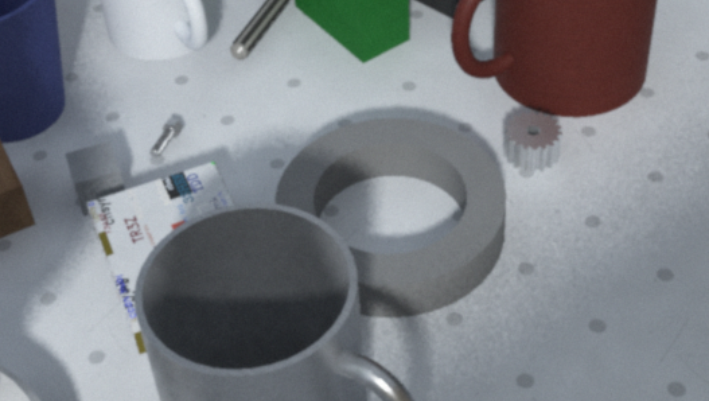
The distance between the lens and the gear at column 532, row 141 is 64.4 centimeters.
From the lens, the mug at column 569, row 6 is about 62.5 centimeters away.
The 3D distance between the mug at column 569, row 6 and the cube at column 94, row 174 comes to 25.7 centimeters.
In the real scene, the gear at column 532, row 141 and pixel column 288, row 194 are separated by 13.1 centimeters, point to point.
